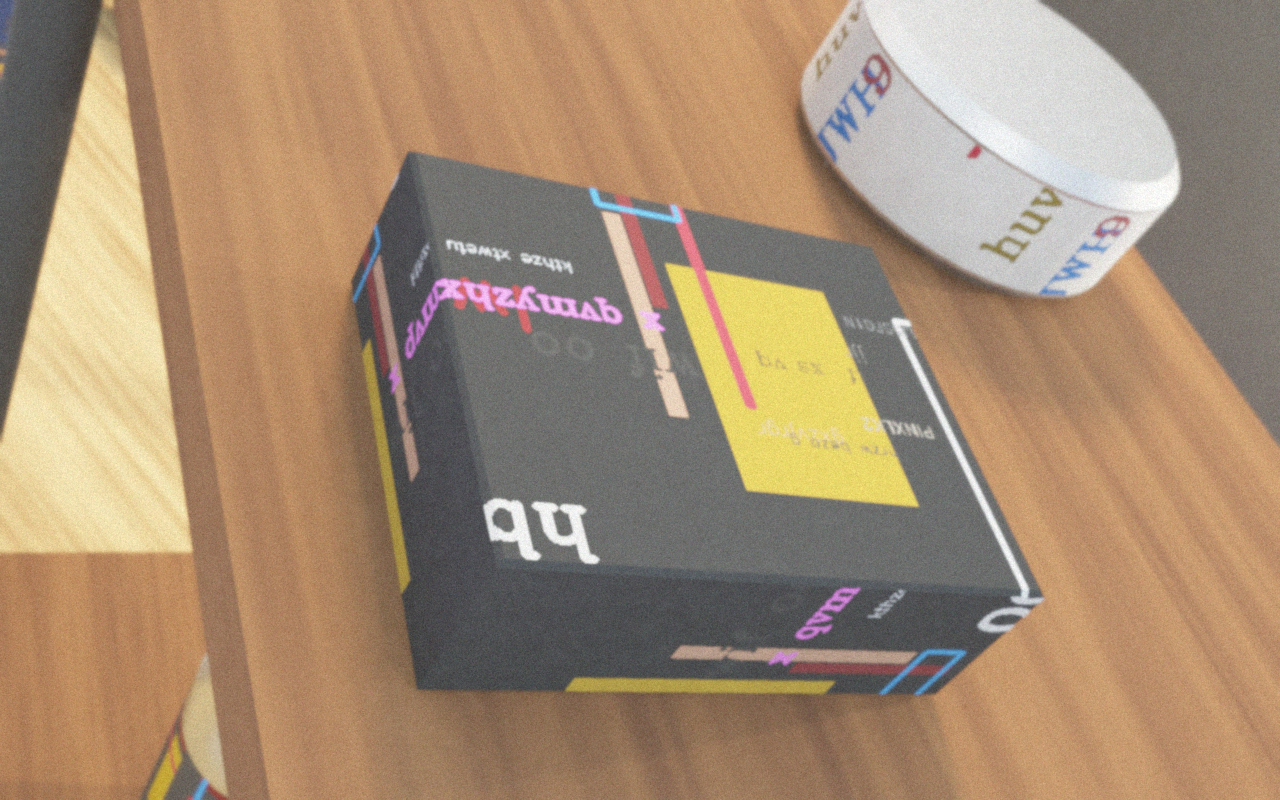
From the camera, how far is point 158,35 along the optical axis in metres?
0.234

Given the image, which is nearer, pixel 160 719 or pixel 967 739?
pixel 967 739

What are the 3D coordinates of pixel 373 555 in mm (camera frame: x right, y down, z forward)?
(-35, 21, 182)

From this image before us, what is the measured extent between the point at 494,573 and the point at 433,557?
0.74 inches

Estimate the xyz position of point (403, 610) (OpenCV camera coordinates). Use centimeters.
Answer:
(-3.1, 2.7, 17.9)

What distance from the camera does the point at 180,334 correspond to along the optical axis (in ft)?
0.657

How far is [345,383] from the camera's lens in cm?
20.0

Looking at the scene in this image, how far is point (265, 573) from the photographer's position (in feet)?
0.567

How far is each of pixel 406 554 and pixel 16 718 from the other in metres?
0.306

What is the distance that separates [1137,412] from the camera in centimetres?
29.9

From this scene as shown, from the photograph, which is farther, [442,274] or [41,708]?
[41,708]

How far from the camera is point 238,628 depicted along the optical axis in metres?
0.168

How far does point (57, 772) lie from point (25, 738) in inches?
0.58

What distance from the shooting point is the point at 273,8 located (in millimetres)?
254

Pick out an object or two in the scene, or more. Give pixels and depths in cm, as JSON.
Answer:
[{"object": "can", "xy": [989, 139], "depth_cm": 27.9}]

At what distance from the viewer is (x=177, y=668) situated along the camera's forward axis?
0.461 m

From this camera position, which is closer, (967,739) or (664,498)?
(664,498)
